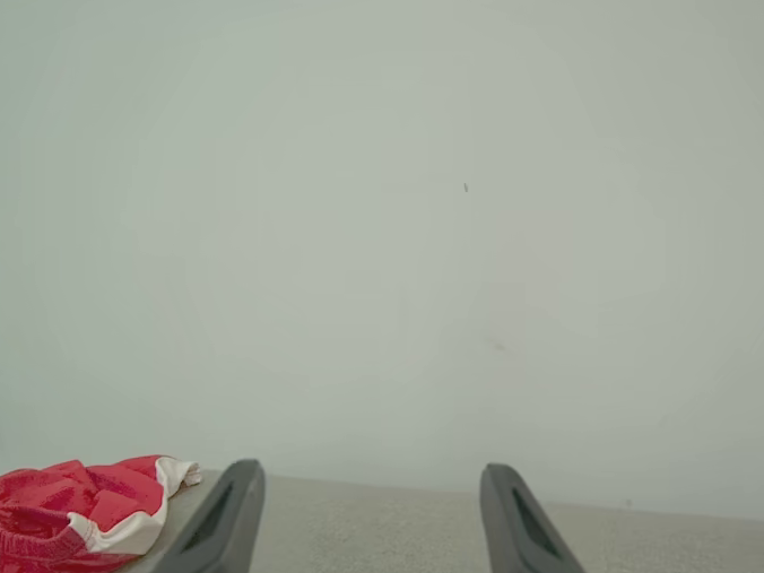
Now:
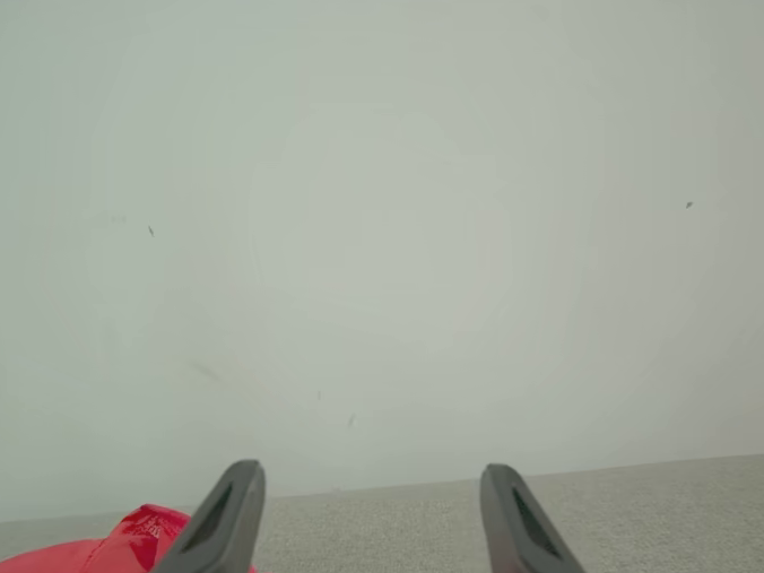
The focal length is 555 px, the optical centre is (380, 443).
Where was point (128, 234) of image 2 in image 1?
[442, 184]
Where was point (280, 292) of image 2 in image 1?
[608, 254]
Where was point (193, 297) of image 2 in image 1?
[502, 257]
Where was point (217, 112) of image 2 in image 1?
[570, 35]
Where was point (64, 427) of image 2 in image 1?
[346, 385]
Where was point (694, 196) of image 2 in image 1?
out of view
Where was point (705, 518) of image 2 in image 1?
out of view
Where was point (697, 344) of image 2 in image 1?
out of view
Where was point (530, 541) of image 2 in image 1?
on the gripper
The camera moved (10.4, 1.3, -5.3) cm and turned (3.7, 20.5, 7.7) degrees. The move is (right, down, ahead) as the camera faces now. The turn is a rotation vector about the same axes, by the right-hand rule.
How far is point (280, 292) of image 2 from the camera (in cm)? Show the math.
In image 1: (608, 254)
Lens distortion: small
Without the rotation = (608, 254) rotated by (-3.7, -20.5, -7.7) degrees = (374, 291)
Shift in x = 374 - 280 = 94 px
Pixels from centre = 374 - 380 = -6 px
Depth = (focal length × move right - pixels from centre × move ahead) / shift = (555 × 10.4 - (-6) × (-5.3)) / 94 = (5772 - 31.8) / 94 = 5740.2 / 94 = 61.1 cm
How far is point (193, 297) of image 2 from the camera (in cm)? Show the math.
In image 1: (502, 257)
Lens distortion: small
Without the rotation = (502, 257) rotated by (-3.7, -20.5, -7.7) degrees = (278, 296)
Shift in x = 278 - 193 = 85 px
Pixels from centre = 278 - 380 = -102 px
Depth = (focal length × move right - pixels from centre × move ahead) / shift = (555 × 10.4 - (-102) × (-5.3)) / 85 = (5772 - 540.6) / 85 = 5231.4 / 85 = 61.5 cm
